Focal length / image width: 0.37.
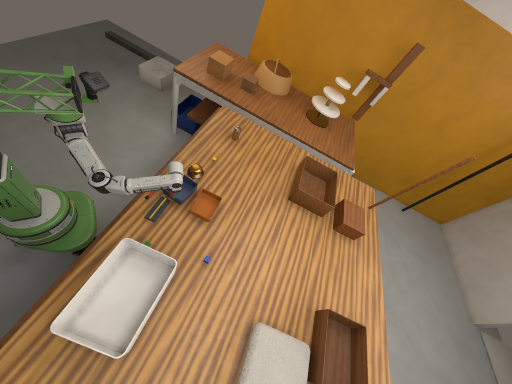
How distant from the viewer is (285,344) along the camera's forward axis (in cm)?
109.7

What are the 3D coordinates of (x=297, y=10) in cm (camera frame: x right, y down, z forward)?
(49.5, -216.6, 242.8)

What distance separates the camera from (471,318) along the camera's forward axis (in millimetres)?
2995

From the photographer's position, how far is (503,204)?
3293mm

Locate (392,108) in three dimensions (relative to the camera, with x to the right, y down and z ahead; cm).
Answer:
(191.8, -117.3, 285.9)

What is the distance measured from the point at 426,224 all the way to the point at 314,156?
3.24m

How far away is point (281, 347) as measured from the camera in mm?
1083

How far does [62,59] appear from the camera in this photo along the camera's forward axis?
9.343 ft

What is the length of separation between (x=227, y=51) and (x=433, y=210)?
4.54 meters

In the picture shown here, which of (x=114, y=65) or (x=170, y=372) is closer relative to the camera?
(x=170, y=372)

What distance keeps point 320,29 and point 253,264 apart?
283.4cm

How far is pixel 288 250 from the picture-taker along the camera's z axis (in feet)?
4.94

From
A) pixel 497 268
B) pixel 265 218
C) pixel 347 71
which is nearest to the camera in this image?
pixel 265 218

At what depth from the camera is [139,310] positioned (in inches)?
39.77

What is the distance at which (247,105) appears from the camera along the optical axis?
7.453 ft

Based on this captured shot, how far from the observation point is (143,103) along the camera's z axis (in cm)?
295.1

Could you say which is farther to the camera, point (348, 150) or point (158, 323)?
point (348, 150)

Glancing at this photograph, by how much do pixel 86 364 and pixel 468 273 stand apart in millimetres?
4836

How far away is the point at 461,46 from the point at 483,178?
6.916 feet

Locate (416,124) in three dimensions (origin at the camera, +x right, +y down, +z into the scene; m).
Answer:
(2.296, -0.966, 2.910)

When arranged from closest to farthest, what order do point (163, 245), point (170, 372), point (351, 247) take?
point (170, 372) → point (163, 245) → point (351, 247)

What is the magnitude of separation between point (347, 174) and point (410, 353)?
2.21 meters

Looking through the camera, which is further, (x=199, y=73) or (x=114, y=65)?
(x=114, y=65)
